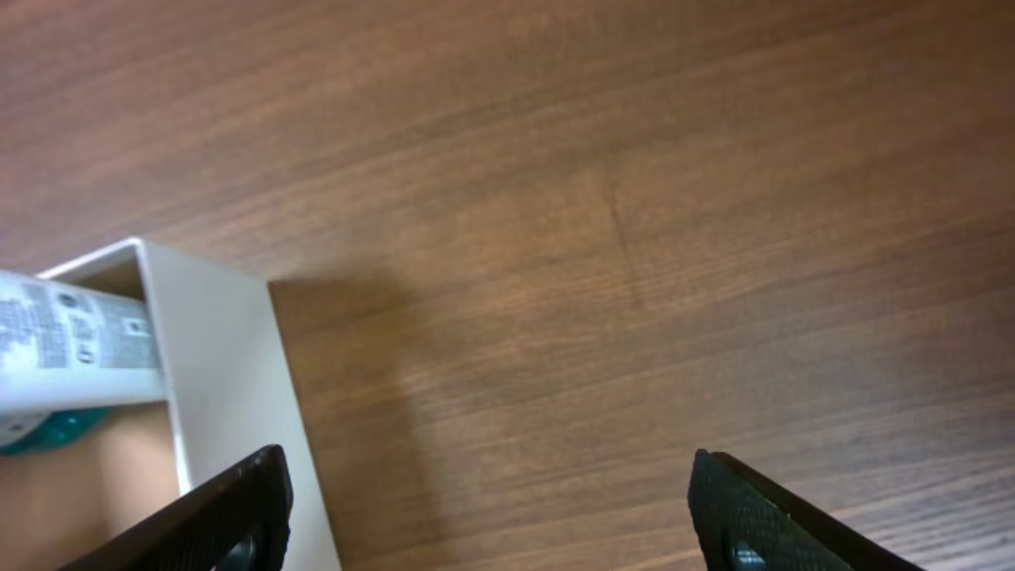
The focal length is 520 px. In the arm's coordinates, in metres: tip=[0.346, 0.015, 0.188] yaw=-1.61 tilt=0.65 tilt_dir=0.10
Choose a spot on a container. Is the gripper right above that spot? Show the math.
Container: at (238, 381)
Spot straight below the gripper: (540, 423)
Offset right in the picture ≈ -0.149 m
Offset up in the picture ≈ 0.021 m
Picture right, in the arm's axes = (cos(yaw), sin(yaw)) = (cos(-1.61), sin(-1.61)) = (-0.039, -0.999)
Picture up, in the arm's axes = (-sin(yaw), cos(yaw)) = (0.999, -0.039)
Move = offset right · picture right + offset up · picture up = -0.149 · (-0.039, -0.999) + 0.021 · (0.999, -0.039) = (0.027, 0.148) m
New position = tip + move = (0.346, 0.015) + (0.027, 0.148) = (0.373, 0.163) m
Distance to move = √(0.027² + 0.148²) = 0.150 m
Lined up (within 0.02 m)? 0.150 ≥ 0.02, so no
